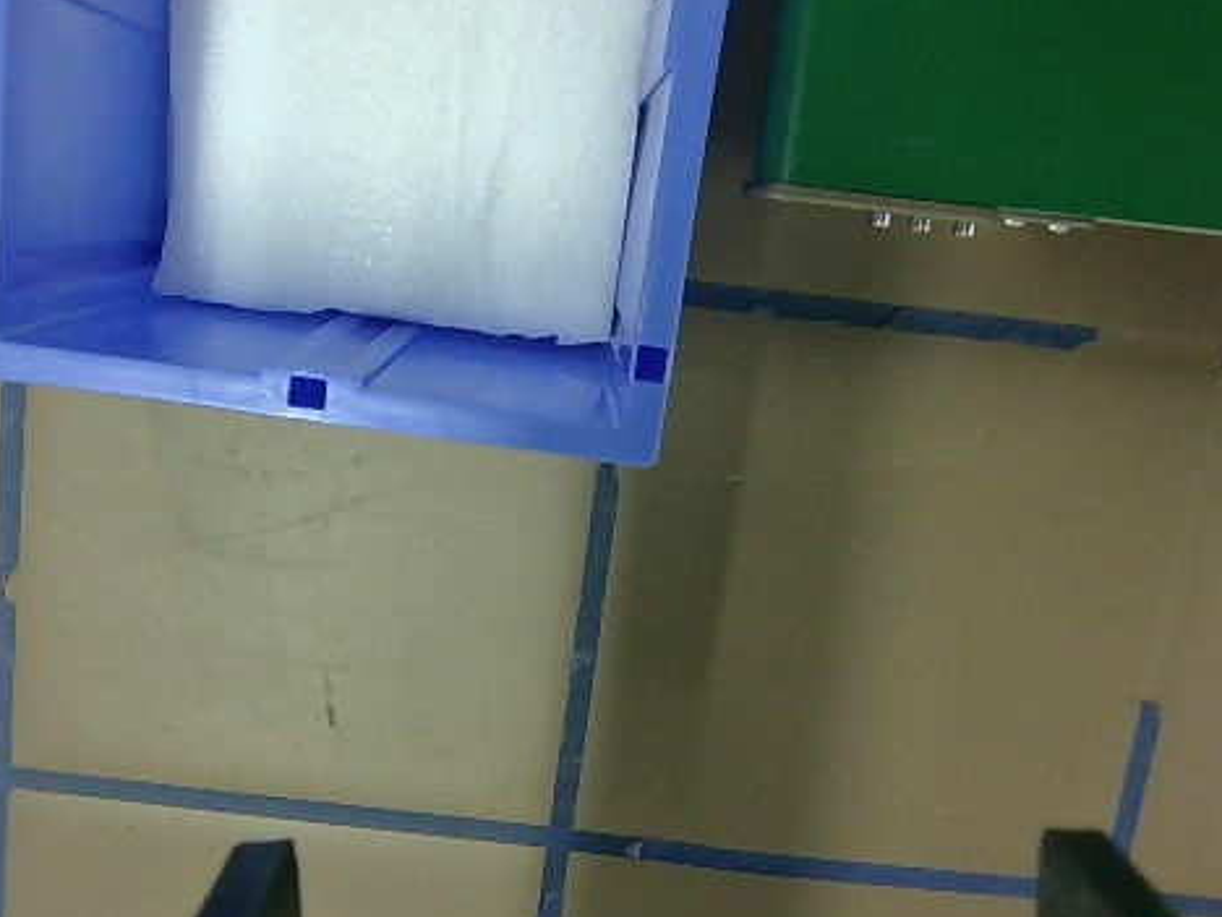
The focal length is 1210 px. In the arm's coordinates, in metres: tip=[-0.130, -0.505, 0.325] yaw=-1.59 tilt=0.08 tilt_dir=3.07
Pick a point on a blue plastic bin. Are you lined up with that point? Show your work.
Blue plastic bin: at (69, 48)
Where the gripper would land: (600, 425)
Error right in the image ≈ -0.160 m
Error up in the image ≈ 0.133 m
Image right, in the arm's axes = (cos(yaw), sin(yaw)) = (cos(-1.59), sin(-1.59)) = (-0.019, -1.000)
Image up, in the arm's axes = (-sin(yaw), cos(yaw)) = (1.000, -0.019)
Move = error right × image right + error up × image up = -0.160 × (-0.019, -1.000) + 0.133 × (1.000, -0.019) = (0.136, 0.157) m
New position = tip + move = (-0.130, -0.505) + (0.136, 0.157) = (0.006, -0.348) m
Distance to move = √(0.136² + 0.157²) = 0.208 m
Lined up (within 0.02 m)? 0.208 ≥ 0.02, so no
